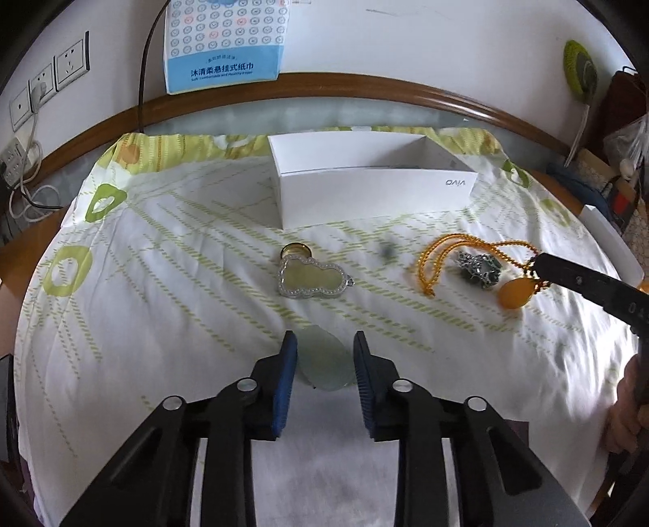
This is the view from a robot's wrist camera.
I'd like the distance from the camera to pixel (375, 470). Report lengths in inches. Pixel (375, 470) sits about 3.4 in away.
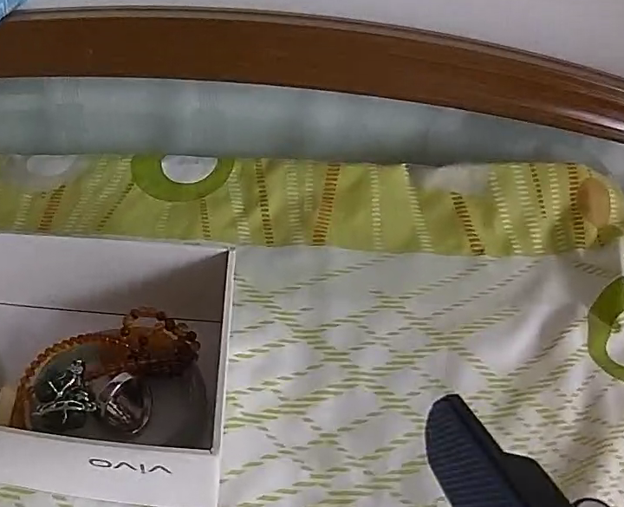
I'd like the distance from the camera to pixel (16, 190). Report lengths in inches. Pixel (16, 190) sits about 11.6 in away.
